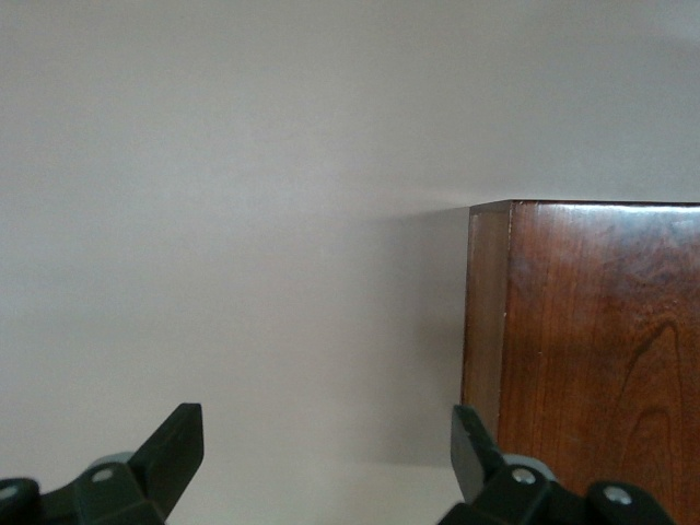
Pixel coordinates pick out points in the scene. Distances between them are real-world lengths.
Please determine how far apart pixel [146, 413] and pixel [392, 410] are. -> ~40.7 centimetres
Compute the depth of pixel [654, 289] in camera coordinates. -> ~40.7 centimetres
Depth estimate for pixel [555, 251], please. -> ~41.2 centimetres
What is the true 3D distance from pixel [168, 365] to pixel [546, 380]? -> ~56.2 centimetres
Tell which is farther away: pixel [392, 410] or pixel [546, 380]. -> Pixel [392, 410]
